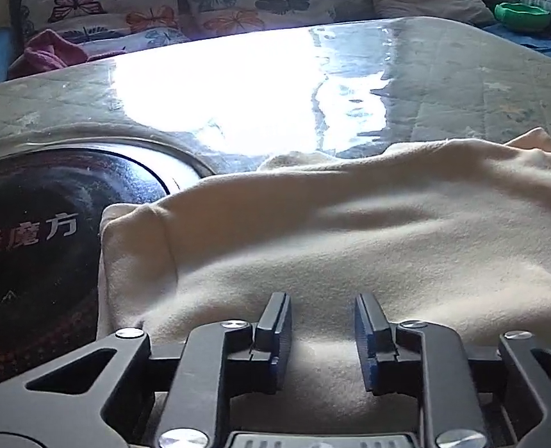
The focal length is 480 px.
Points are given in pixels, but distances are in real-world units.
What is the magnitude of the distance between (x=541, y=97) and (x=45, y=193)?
1.461 feet

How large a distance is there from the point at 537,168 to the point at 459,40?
1.344ft

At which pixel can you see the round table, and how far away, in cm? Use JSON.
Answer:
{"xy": [479, 85], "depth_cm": 43.0}

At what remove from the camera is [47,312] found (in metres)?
0.214

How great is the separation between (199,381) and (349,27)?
0.621 meters

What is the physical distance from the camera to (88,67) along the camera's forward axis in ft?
1.713

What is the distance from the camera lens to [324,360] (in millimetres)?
147

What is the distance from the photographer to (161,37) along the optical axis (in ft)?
5.175

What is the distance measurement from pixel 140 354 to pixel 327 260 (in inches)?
4.15

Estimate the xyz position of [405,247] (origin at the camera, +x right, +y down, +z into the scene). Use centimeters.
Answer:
(5.4, 1.0, 19.4)

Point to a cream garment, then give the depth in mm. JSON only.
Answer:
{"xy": [383, 232], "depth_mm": 205}

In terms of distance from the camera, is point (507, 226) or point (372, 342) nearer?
point (372, 342)

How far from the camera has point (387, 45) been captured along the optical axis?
1.763 feet

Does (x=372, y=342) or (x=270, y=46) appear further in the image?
(x=270, y=46)

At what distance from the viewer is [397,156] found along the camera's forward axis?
0.779 ft

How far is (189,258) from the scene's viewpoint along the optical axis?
7.90 inches

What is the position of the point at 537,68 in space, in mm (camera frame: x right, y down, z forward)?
(308, -182, 482)

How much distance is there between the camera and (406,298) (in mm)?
170

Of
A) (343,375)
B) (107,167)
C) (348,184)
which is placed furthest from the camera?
(107,167)
